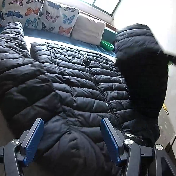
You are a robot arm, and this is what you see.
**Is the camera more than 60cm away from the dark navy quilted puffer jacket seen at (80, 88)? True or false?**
False

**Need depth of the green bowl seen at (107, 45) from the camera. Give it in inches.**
Roughly 86.7in

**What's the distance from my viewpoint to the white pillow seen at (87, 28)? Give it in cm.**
Roughly 191.3cm

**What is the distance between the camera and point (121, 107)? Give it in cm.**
Roughly 39.5cm

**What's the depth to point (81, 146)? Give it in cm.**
Roughly 19.6cm

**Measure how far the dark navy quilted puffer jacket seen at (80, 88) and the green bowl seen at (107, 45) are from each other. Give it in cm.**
Roughly 209.6cm

